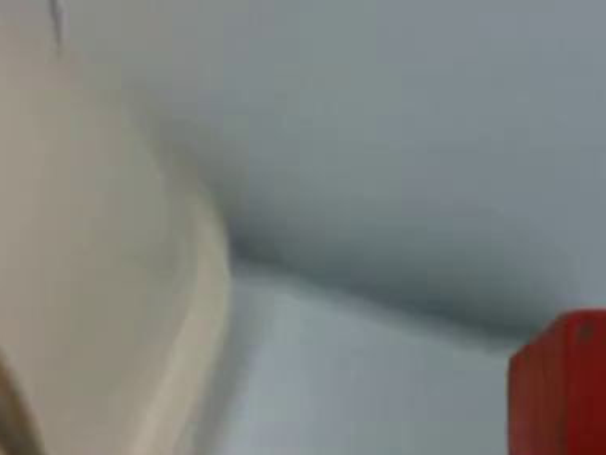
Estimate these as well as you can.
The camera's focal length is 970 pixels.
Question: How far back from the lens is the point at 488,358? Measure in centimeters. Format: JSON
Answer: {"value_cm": 52.7}

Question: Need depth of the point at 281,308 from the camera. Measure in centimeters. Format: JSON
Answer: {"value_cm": 54.1}

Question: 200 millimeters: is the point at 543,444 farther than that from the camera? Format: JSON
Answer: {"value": false}

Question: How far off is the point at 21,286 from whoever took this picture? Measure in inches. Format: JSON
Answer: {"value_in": 10.0}

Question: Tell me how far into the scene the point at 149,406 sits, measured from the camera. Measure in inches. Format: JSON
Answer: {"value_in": 12.6}

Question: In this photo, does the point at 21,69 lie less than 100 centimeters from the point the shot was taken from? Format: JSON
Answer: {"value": true}

